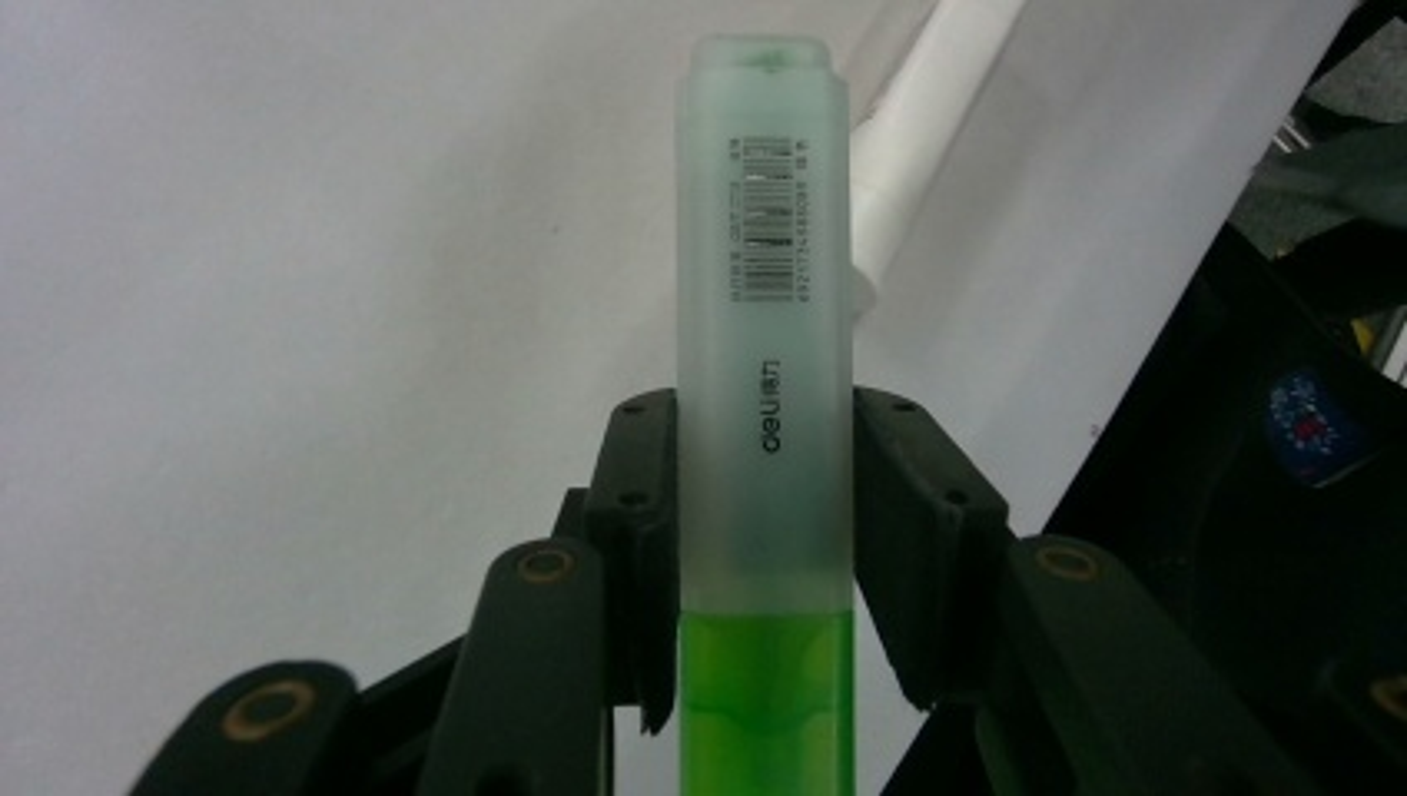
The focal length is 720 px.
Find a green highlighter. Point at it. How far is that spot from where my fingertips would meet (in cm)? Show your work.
Where the fingertips would meet: pixel (764, 446), depth ~ 11.4 cm
Green highlighter: pixel (764, 134), depth ~ 8.6 cm
Forward = object depth - fingertip depth = 8.6 - 11.4 = -2.8 cm
Right of the fingertips ~ -0.2 cm
Down from the fingertips ~ -3.9 cm
Straight-line distance = sqrt(forward**2 + right**2 + down**2) = sqrt((-2.8)**2 + (-0.2)**2 + (-3.9)**2) = 4.8 cm
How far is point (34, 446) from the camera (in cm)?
13.7
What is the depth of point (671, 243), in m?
0.169
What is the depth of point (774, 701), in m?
0.084
